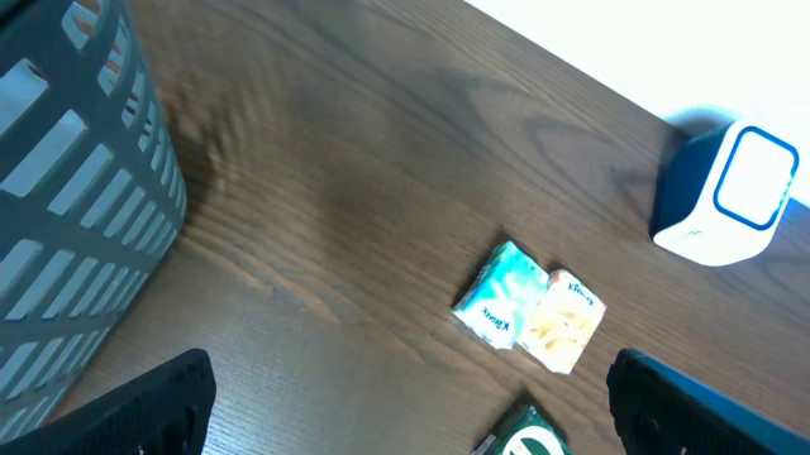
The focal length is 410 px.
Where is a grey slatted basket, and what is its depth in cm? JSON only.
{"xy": [91, 178], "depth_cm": 18.3}
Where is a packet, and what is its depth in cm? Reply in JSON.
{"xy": [496, 305], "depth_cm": 32.9}
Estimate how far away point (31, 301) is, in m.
0.18
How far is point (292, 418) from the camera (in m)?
0.30
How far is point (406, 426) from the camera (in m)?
0.32
